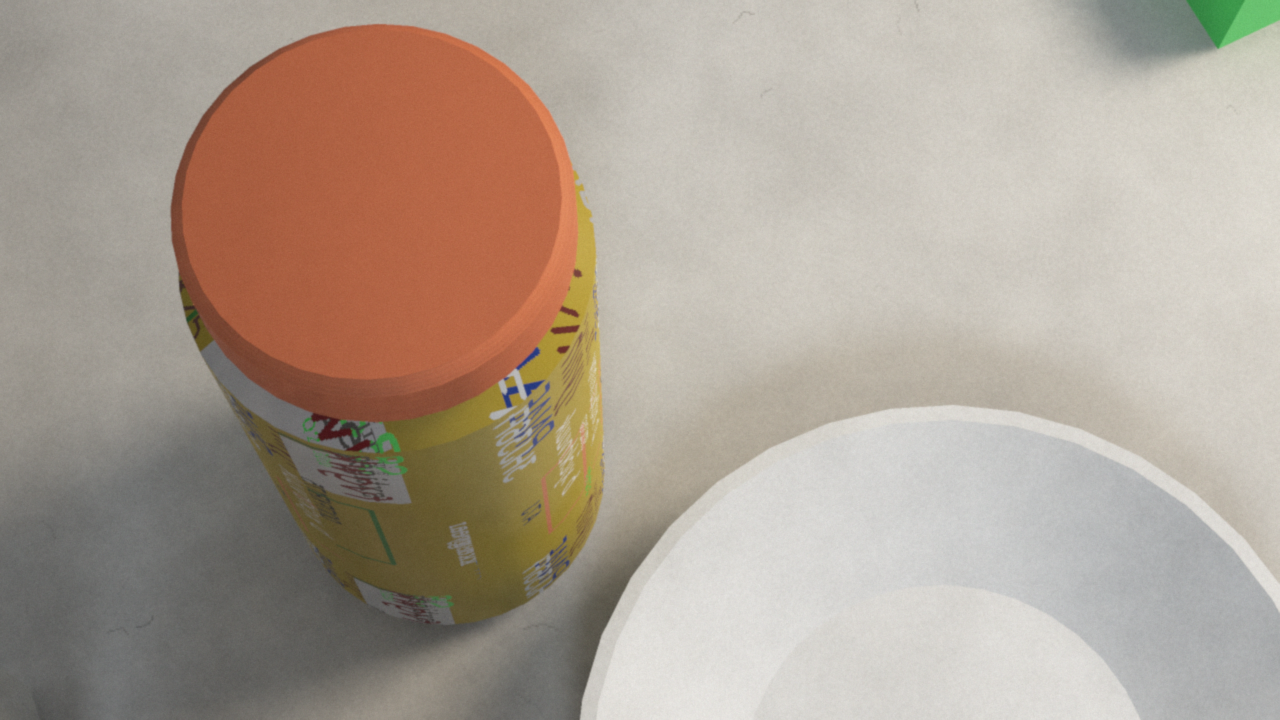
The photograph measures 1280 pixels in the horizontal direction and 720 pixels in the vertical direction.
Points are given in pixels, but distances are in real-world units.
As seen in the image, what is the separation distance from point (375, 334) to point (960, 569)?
0.558 ft

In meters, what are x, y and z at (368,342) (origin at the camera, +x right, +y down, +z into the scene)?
(-0.037, -0.002, 0.299)

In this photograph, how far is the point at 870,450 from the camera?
42.3 centimetres

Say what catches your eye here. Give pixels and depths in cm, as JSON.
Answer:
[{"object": "jar", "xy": [402, 313], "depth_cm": 30.0}]

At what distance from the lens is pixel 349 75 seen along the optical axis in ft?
1.024

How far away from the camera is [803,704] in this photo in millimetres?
423

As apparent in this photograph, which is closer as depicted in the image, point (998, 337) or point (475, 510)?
point (475, 510)

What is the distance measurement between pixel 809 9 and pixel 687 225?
0.058 m

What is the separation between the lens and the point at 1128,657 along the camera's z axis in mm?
424

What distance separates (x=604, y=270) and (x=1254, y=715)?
157 mm

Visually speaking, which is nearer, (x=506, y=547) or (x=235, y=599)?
(x=506, y=547)

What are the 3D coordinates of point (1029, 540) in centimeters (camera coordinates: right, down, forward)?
(7.6, 3.5, 42.7)

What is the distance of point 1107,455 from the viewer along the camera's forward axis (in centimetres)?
42.1

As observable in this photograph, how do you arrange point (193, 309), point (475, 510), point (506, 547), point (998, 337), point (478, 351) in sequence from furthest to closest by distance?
point (998, 337), point (506, 547), point (475, 510), point (193, 309), point (478, 351)

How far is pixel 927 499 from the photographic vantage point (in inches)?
16.81

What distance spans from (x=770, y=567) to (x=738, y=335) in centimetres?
5.4

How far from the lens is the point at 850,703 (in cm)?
42.3

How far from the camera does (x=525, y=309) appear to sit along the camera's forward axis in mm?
301
